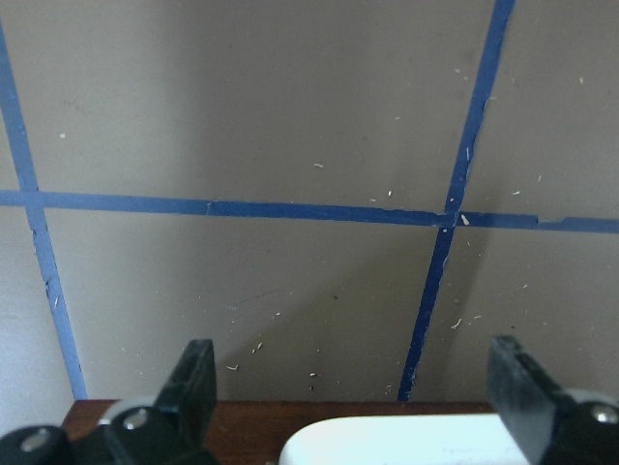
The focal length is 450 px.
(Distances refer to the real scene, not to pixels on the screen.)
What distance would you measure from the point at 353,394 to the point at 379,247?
129 mm

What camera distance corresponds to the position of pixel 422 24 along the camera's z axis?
0.22m

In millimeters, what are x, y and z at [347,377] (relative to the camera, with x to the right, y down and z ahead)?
(22, 106, 329)

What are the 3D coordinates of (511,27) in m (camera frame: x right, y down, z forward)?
(0.094, -0.099, 0.218)

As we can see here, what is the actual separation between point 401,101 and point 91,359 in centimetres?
26.5

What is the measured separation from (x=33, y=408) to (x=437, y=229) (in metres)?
0.32

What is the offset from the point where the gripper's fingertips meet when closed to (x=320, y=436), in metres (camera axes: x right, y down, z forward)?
(-0.010, 0.049, 0.033)

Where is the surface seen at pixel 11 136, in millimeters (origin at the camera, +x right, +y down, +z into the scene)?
(-159, -50, 235)

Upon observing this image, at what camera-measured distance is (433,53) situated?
0.22 metres

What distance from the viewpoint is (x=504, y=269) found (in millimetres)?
288

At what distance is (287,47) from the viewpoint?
0.22 m

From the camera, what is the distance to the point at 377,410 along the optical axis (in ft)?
1.11

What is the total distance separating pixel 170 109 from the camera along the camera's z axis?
0.23 metres

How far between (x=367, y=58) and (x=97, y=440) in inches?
7.67

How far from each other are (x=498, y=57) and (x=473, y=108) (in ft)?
0.09

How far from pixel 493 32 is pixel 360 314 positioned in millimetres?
182

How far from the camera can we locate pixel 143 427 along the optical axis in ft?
0.31

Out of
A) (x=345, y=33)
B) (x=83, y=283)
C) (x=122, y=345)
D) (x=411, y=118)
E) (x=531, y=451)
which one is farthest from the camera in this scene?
(x=122, y=345)

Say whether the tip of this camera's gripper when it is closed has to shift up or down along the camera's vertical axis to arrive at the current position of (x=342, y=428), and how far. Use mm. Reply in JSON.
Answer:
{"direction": "down", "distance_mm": 46}

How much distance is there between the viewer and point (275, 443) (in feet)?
1.01

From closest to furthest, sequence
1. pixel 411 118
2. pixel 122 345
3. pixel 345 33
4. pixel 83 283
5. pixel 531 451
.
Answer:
pixel 531 451 < pixel 345 33 < pixel 411 118 < pixel 83 283 < pixel 122 345

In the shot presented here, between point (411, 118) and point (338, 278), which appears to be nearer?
point (411, 118)

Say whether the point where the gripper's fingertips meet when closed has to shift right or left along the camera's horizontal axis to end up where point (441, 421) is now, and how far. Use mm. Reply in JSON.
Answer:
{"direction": "right", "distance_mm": 43}

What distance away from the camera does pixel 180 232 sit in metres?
0.27

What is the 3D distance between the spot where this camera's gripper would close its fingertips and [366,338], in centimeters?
15.8

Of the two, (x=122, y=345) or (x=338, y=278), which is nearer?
(x=338, y=278)

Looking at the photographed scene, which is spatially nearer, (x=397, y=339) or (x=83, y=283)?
(x=83, y=283)
